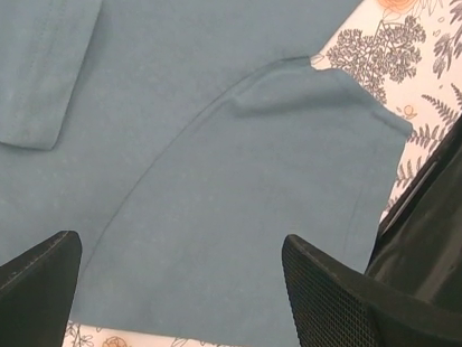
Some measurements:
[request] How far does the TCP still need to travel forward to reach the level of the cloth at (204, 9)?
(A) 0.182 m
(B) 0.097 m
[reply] (A)
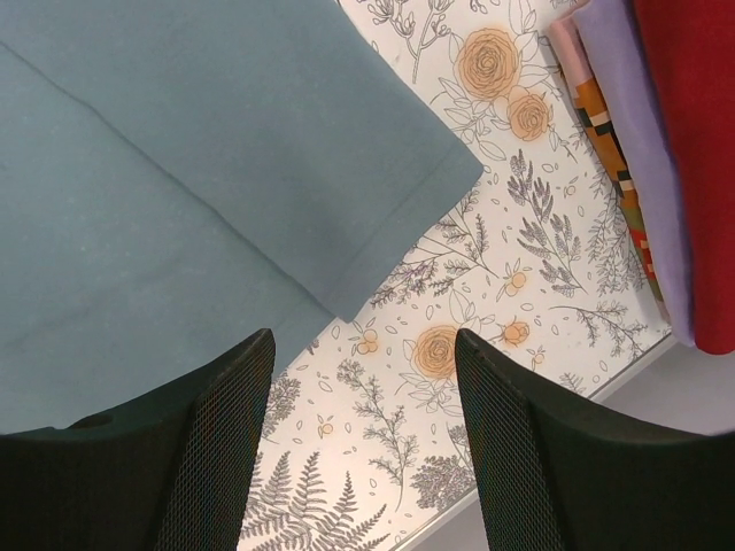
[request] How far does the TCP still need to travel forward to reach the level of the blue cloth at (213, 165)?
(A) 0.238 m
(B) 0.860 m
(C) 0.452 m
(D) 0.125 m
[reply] (D)
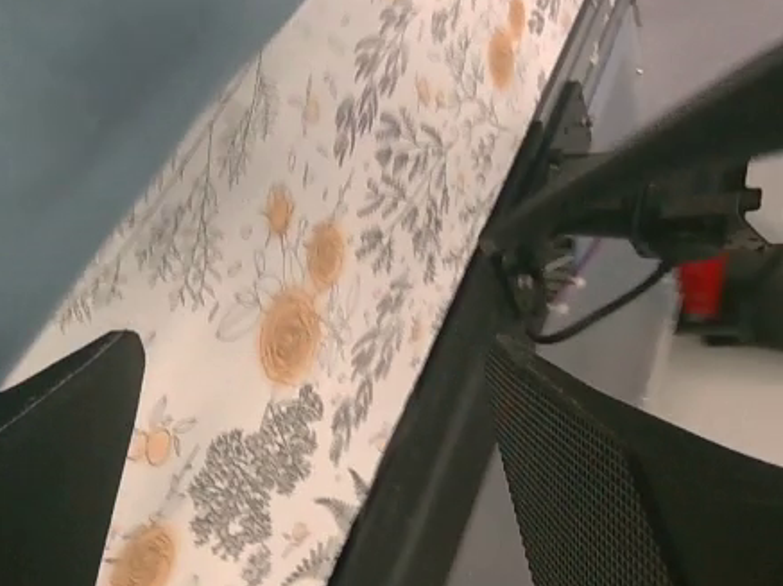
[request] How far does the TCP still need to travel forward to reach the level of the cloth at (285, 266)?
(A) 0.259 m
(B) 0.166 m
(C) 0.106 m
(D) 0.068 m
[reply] (C)
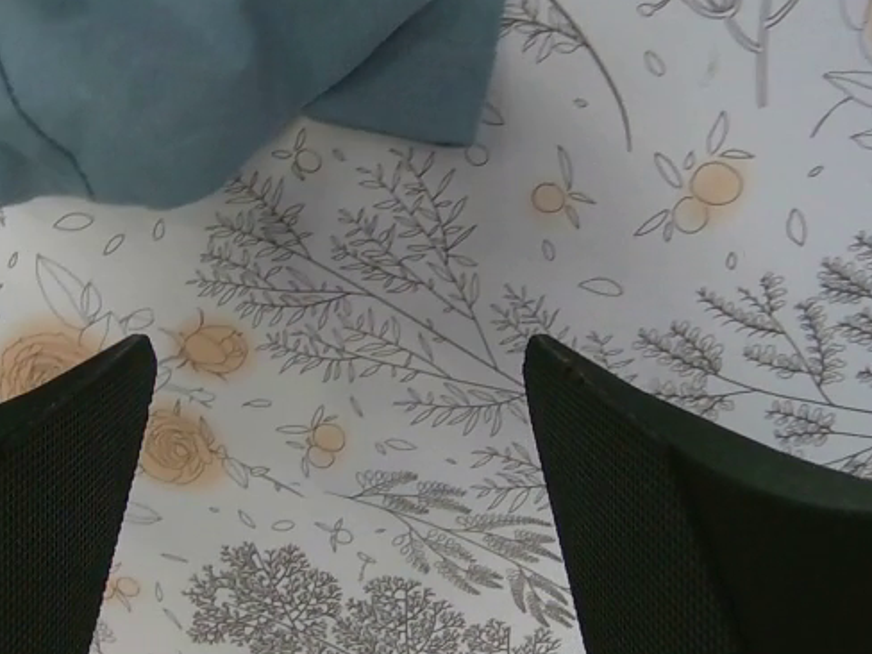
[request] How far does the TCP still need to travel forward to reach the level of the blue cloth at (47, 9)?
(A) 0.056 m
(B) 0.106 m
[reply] (A)
